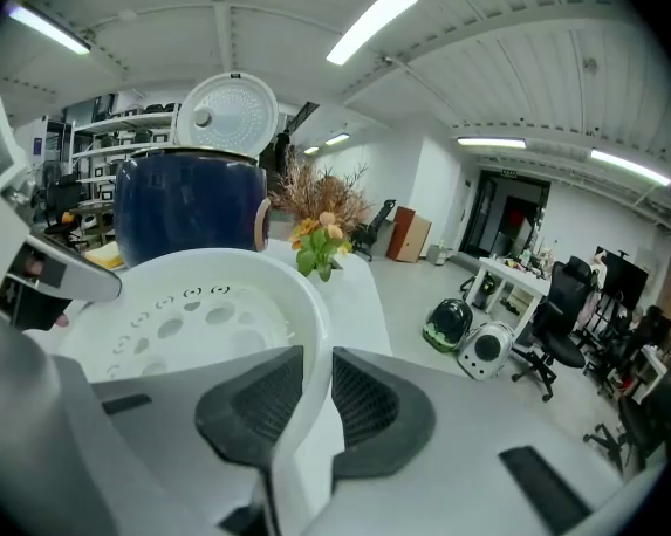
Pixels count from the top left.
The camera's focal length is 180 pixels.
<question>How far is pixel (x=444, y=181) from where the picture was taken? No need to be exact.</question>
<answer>3.1 m.</answer>
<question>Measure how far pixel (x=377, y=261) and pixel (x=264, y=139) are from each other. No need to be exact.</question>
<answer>2.8 m.</answer>
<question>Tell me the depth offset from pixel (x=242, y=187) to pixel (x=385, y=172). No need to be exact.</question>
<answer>3.1 m.</answer>
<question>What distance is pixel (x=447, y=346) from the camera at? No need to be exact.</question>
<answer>1.2 m.</answer>
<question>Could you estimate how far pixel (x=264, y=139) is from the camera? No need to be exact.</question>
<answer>0.4 m.</answer>
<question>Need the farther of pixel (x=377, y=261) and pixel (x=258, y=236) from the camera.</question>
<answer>Pixel (x=377, y=261).</answer>
